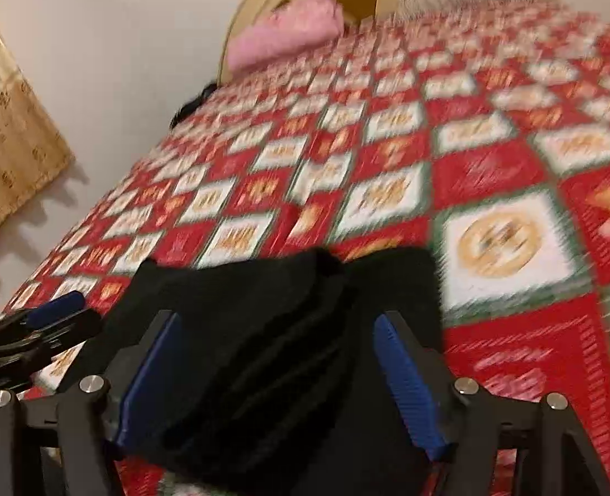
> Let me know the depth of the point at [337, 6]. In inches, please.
54.4
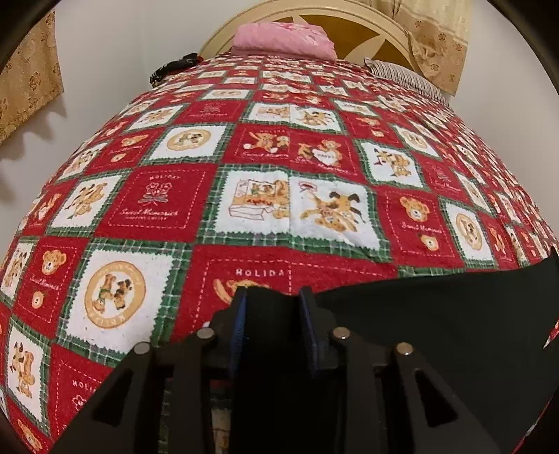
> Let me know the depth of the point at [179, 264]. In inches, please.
5.2
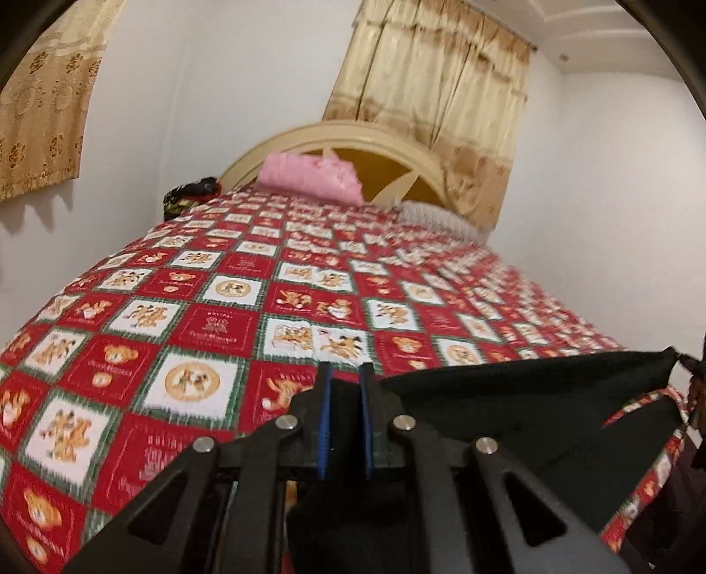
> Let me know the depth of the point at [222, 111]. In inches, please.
52.5
